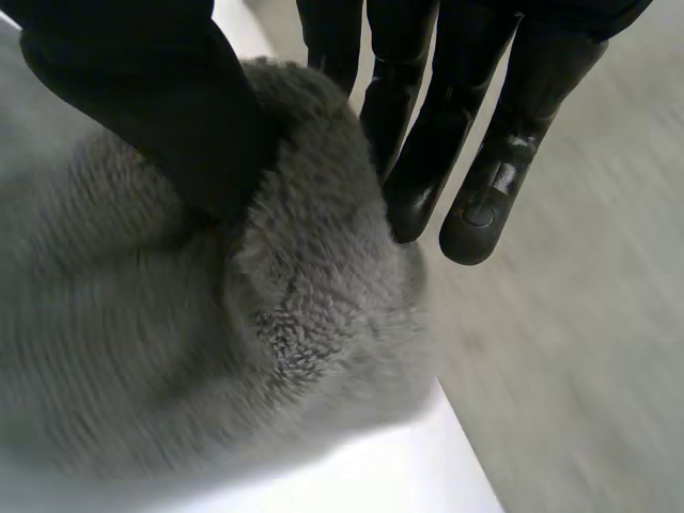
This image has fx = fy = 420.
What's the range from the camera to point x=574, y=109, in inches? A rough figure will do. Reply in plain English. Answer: Approximately 22 inches.
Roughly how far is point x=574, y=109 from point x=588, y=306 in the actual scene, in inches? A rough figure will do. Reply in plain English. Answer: Around 10 inches, point to point.
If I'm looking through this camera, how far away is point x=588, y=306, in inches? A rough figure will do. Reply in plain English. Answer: I'd say 21 inches.
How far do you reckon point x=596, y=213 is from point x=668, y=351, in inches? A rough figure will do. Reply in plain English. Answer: The distance is about 7 inches.
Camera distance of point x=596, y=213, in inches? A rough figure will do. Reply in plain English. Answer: I'd estimate 21 inches.
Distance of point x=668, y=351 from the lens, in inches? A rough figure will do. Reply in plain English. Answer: 19 inches, roughly.
